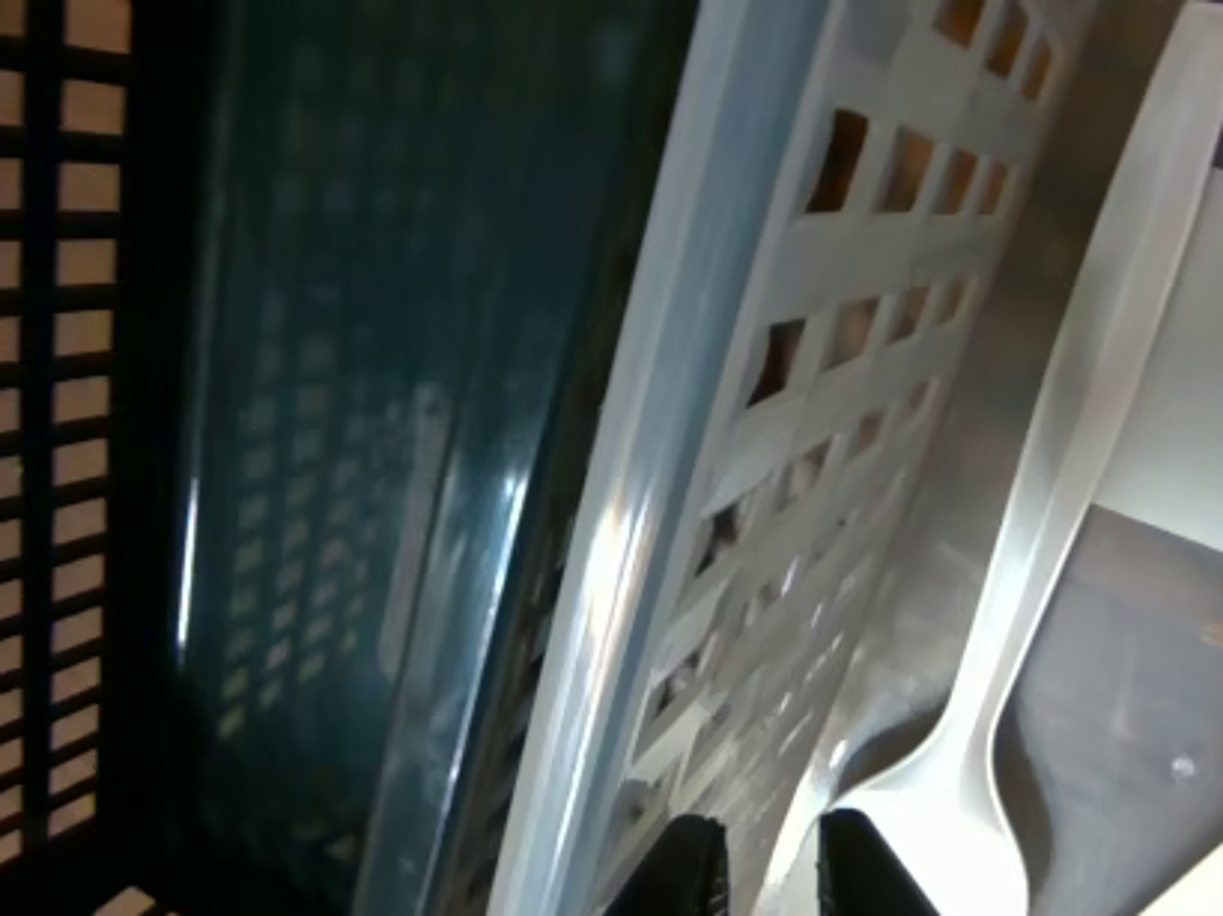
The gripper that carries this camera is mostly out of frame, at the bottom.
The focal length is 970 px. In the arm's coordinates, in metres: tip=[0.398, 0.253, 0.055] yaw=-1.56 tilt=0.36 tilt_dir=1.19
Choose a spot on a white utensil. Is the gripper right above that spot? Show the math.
White utensil: pixel (932, 804)
Where the gripper would land: (885, 650)
Gap right in the image ≈ 0.009 m
Gap up in the image ≈ -0.025 m
Image right, in the arm's axes = (cos(yaw), sin(yaw)) = (cos(-1.56), sin(-1.56)) = (0.011, -1.000)
Image up, in the arm's axes = (-sin(yaw), cos(yaw)) = (1.000, 0.011)
Move = gap right · image right + gap up · image up = 0.009 · (0.011, -1.000) + (-0.025) · (1.000, 0.011) = (-0.025, -0.009) m
New position = tip + move = (0.398, 0.253) + (-0.025, -0.009) = (0.373, 0.244) m
Distance to move = √((-0.025)² + (-0.009)²) = 0.027 m
Lined up (within 0.02 m)? 0.027 ≥ 0.02, so no
